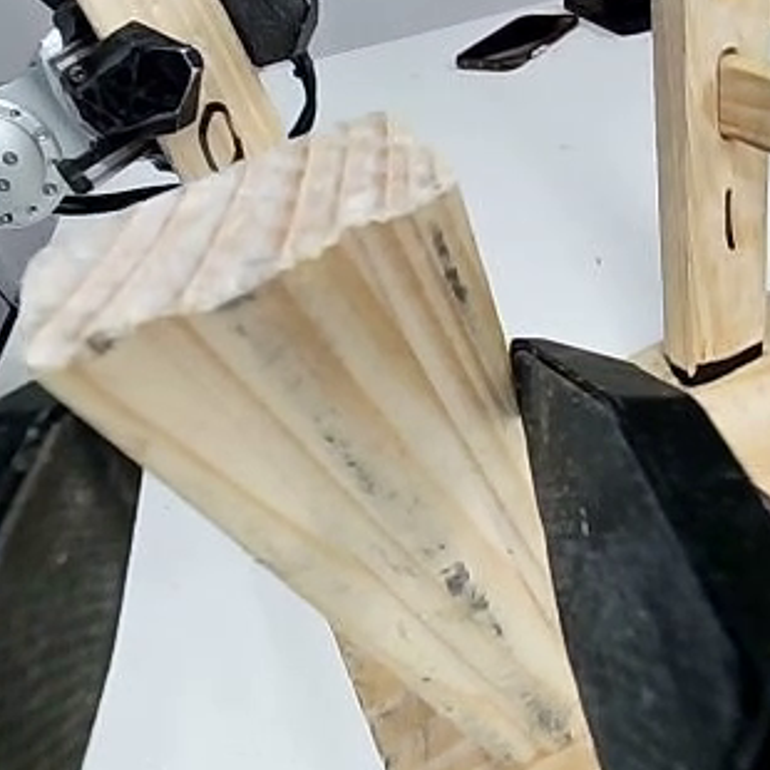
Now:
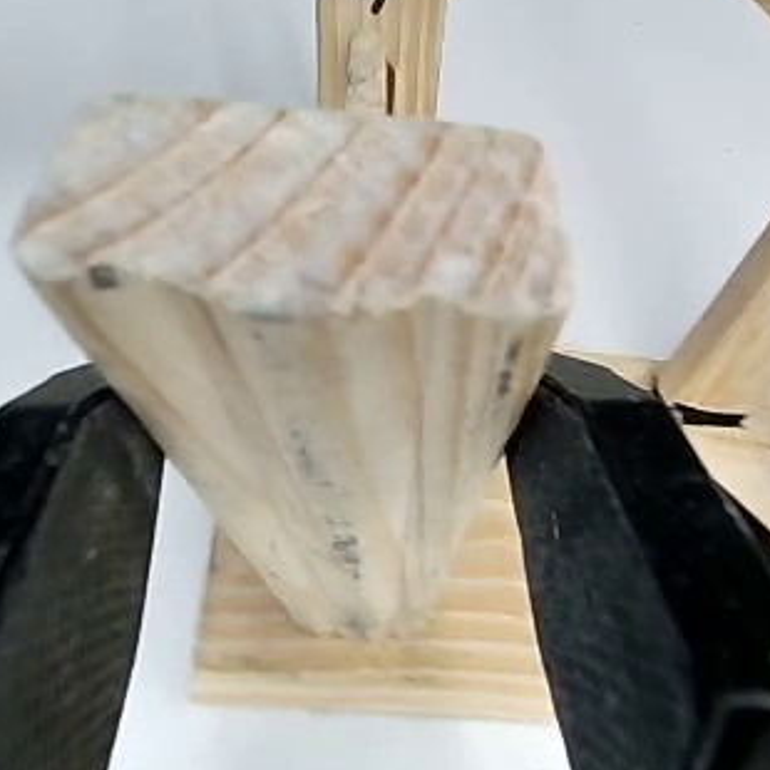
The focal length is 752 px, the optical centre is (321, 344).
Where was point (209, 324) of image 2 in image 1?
moved
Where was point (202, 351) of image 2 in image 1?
moved
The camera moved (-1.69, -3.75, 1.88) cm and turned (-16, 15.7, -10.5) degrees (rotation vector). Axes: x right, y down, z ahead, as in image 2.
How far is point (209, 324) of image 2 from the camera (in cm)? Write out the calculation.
Same point in image 1: it moved, so can't triangulate
Estimated depth ≈ 6.6 cm
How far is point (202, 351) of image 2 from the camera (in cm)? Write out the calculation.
Same point in image 1: it moved, so can't triangulate
Estimated depth ≈ 7.0 cm
